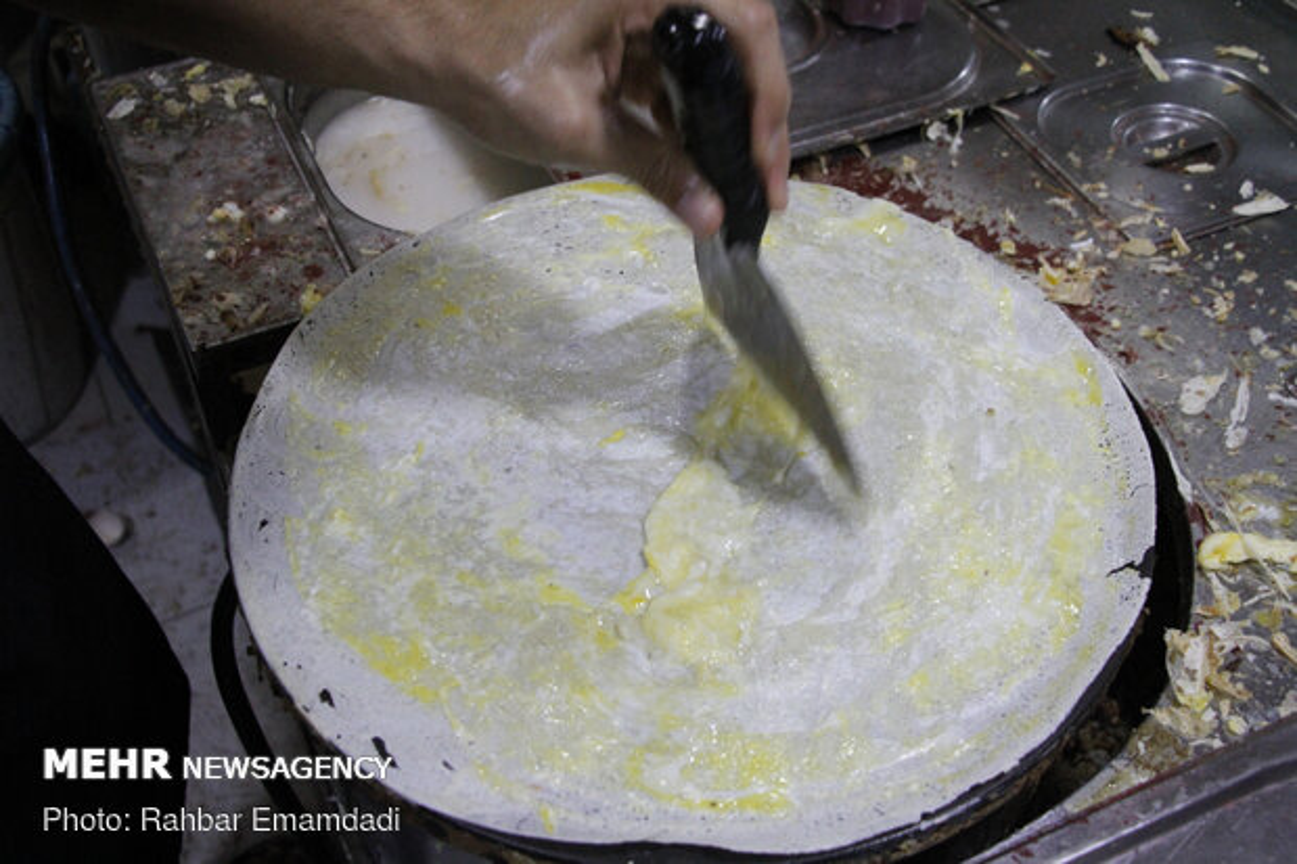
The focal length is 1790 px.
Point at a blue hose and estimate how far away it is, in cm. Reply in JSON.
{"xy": [70, 260], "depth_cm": 132.7}
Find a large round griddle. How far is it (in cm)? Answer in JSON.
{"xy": [639, 419], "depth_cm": 86.4}
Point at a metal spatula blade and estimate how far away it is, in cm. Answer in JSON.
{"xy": [768, 339], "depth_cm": 81.8}
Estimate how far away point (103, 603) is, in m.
0.91
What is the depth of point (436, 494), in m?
0.82
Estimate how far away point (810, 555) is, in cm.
80.4
